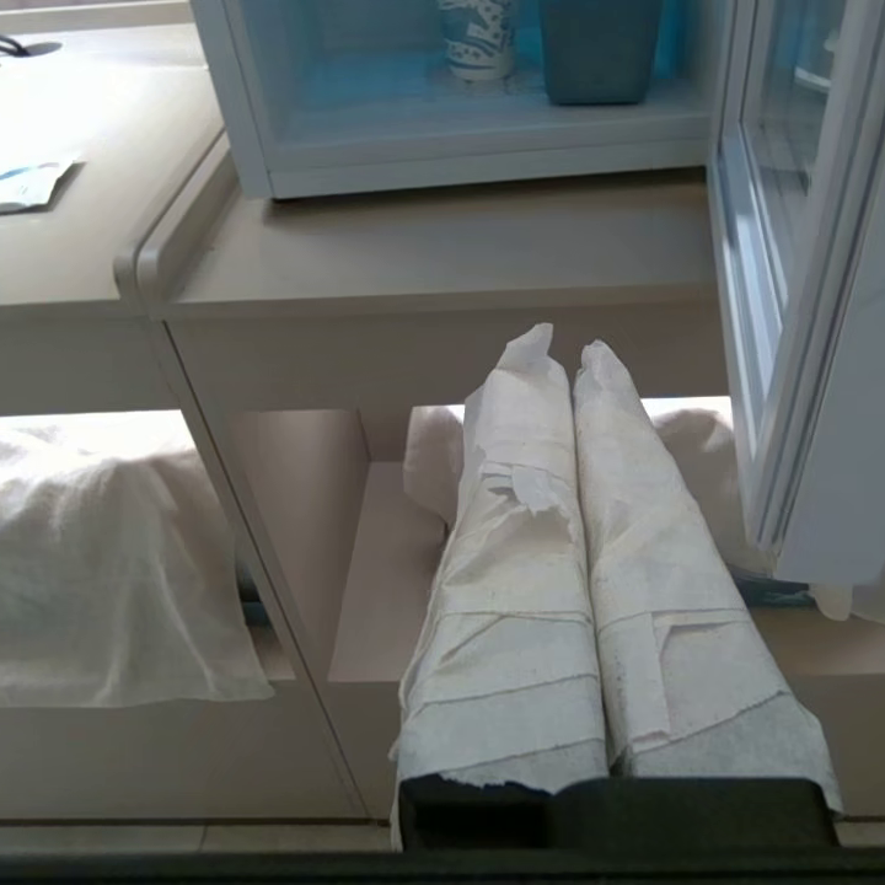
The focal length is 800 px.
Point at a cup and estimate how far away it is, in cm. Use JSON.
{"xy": [471, 38], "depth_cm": 62.2}
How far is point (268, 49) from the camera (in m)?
0.57
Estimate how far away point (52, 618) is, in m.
0.90
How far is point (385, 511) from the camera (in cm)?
105.2
